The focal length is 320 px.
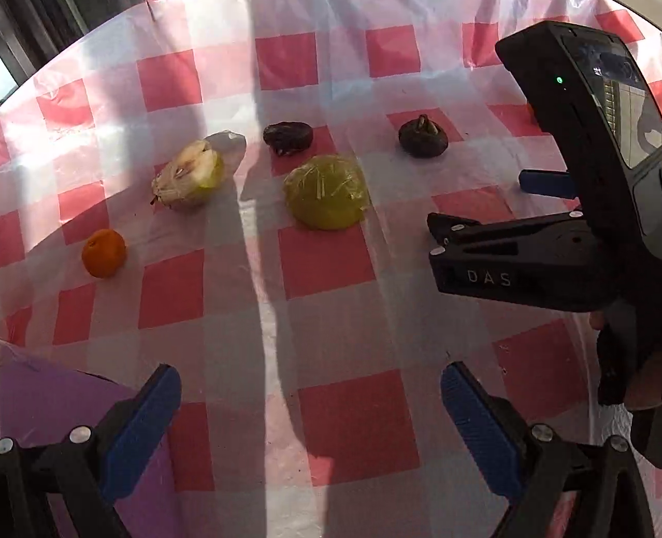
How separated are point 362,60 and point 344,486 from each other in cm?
34.3

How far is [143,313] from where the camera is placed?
20.4 centimetres

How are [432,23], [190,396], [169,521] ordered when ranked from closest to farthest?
[169,521] → [190,396] → [432,23]

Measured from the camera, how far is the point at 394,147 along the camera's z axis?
0.251 metres

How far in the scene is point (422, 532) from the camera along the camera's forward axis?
4.64 inches

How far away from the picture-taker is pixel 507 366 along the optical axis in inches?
6.13

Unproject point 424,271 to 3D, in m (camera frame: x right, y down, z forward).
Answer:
(0.058, 0.001, 0.192)

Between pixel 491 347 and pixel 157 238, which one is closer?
pixel 491 347

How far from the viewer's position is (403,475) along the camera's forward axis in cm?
13.6

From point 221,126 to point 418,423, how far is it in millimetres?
293

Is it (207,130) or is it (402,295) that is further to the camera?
(207,130)

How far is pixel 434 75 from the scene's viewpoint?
0.941ft

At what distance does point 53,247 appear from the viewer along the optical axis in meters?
0.236

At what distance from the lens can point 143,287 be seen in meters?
0.215

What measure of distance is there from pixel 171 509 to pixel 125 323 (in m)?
0.139

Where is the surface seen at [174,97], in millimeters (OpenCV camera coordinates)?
(-141, -161, 238)

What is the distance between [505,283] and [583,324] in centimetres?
10.5

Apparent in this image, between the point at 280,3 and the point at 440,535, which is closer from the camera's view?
the point at 440,535

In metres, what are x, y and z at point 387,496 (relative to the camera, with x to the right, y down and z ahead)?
(0.031, 0.116, 0.131)

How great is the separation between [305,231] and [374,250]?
0.163ft

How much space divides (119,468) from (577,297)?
0.502ft

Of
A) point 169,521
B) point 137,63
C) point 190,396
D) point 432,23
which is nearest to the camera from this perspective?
point 169,521

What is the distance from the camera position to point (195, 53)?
8.47 inches
